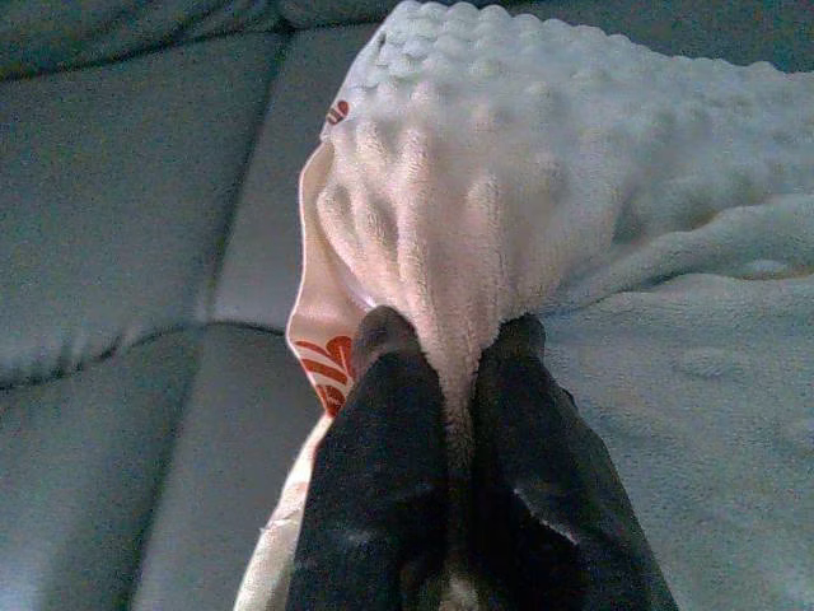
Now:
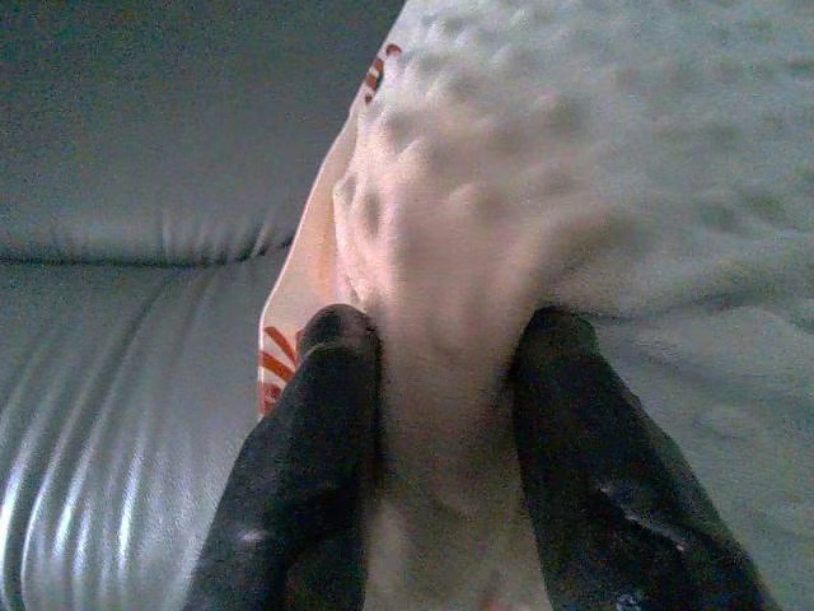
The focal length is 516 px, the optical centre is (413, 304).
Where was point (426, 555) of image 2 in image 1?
out of view
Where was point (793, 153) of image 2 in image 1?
hidden
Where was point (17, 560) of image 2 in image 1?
out of view
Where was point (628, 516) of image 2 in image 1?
on the gripper
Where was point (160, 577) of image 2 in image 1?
out of view
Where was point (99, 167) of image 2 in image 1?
out of view
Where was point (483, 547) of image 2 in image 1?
out of view
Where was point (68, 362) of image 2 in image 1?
out of view
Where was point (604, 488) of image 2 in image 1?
on the gripper
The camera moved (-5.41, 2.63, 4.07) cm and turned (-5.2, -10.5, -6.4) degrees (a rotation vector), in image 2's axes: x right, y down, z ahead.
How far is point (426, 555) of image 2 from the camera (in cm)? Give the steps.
In image 1: out of view, so can't triangulate
Depth ≈ 8.4 cm
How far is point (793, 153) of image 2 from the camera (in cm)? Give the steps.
In image 1: hidden, so can't triangulate
Depth ≈ 11.5 cm
